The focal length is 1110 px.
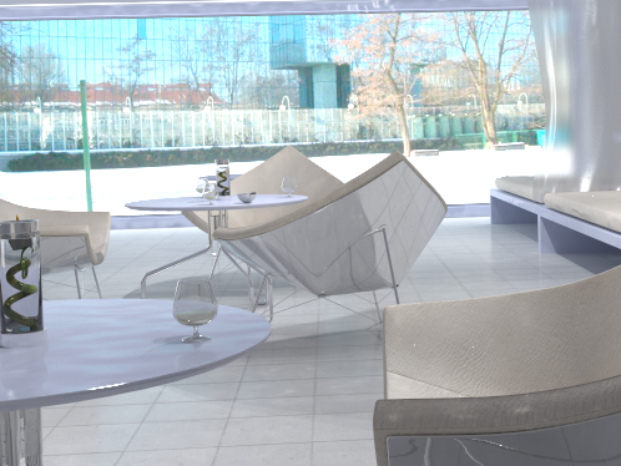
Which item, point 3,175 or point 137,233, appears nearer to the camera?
point 137,233

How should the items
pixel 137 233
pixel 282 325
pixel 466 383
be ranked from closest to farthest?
pixel 466 383
pixel 282 325
pixel 137 233

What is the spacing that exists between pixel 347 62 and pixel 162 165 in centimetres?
219

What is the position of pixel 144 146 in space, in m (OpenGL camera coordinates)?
(-1.72, 0.91, -11.64)

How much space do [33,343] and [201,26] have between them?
1011cm

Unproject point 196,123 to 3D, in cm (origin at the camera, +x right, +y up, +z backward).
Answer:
(-118, 114, -1162)

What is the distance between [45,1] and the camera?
977 cm

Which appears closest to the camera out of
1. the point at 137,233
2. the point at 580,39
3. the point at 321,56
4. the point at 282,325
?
the point at 282,325

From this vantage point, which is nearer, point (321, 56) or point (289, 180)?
point (289, 180)

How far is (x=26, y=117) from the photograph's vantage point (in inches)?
458

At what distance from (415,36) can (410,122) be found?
908 mm

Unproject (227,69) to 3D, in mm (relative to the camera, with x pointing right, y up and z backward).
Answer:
(-860, 1710, -11554)

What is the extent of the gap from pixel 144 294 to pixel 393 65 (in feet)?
22.9

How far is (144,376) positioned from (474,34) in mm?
10460

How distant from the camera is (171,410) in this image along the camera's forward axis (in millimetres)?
3467

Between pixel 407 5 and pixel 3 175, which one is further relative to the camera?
pixel 3 175

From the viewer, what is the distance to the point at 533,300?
7.56 feet

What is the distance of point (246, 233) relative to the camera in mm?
4153

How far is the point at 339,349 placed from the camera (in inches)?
168

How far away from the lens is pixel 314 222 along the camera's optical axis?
159 inches

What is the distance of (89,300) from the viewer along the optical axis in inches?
84.4

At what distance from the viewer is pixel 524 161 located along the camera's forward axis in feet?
38.1

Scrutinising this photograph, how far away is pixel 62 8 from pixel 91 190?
2365 millimetres
